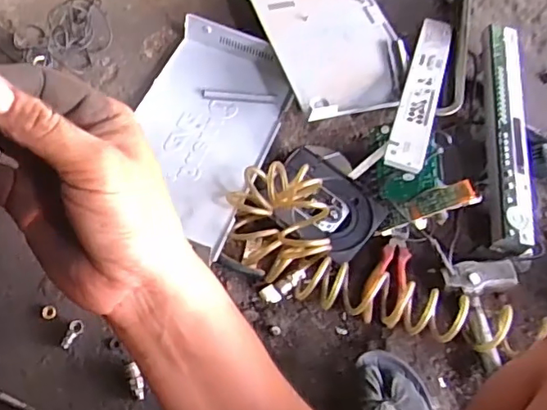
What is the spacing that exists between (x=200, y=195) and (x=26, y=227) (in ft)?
1.854

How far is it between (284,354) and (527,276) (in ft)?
1.289

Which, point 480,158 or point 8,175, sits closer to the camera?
point 8,175

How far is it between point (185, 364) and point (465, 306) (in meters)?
0.575

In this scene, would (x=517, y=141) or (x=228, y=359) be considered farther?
(x=517, y=141)

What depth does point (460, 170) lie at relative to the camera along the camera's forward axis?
3.189 feet

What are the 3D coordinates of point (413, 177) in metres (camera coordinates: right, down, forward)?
(0.211, -0.042, 0.881)

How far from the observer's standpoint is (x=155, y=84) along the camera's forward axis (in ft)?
3.106

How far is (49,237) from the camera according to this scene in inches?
11.03

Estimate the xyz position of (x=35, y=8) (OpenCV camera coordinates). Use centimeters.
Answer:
(-45.4, -37.4, 99.1)

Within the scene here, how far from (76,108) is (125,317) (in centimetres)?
11.3

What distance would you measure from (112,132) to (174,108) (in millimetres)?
674

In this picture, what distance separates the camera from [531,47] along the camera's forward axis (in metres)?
1.097

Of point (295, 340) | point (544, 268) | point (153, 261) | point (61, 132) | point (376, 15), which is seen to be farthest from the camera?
point (376, 15)

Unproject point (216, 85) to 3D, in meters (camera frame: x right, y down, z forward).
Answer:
(-0.106, -0.212, 0.969)

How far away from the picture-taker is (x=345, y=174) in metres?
0.912

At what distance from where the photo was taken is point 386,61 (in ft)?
3.247

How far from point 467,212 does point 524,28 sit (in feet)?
1.418

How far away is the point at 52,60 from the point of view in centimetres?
93.3

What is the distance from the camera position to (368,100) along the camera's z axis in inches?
36.98

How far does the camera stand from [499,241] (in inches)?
34.31

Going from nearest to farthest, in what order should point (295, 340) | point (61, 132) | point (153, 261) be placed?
1. point (61, 132)
2. point (153, 261)
3. point (295, 340)

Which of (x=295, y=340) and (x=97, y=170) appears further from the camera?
(x=295, y=340)
